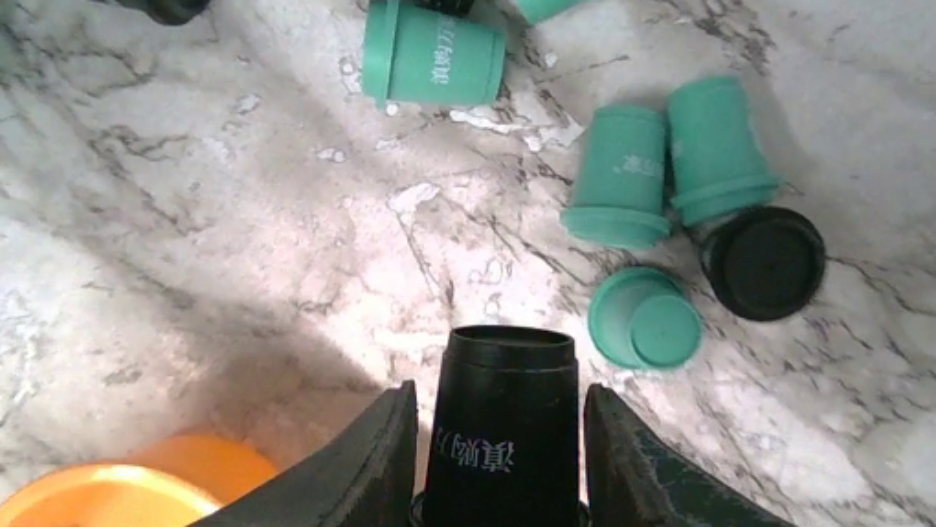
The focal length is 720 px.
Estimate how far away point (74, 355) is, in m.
0.268
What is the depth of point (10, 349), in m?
0.268
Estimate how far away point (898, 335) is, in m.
0.266
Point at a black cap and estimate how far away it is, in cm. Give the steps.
Position in the image: (762, 261)
Opposite edges: (714, 290), (821, 237)
Apparent size = sqrt((821 - 714)**2 + (290 - 237)**2) = 119 px
Real size ~ 3.6 cm
Distance from the camera = focal length * real size / apparent size = 720 * 3.6 / 119 = 21.8 cm
